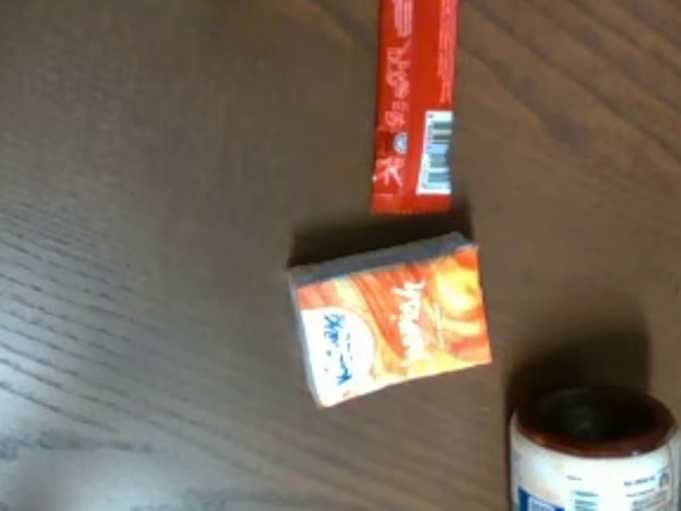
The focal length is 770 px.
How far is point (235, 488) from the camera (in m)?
0.34
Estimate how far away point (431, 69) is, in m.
0.29
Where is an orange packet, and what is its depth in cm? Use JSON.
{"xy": [388, 306], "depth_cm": 29.3}
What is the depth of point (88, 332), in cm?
30.9
